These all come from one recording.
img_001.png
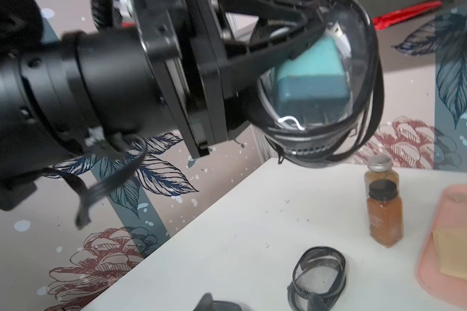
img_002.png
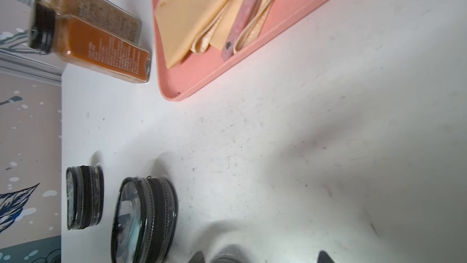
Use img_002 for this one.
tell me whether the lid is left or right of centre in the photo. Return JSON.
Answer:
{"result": "left"}
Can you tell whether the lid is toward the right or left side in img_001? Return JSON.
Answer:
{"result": "right"}
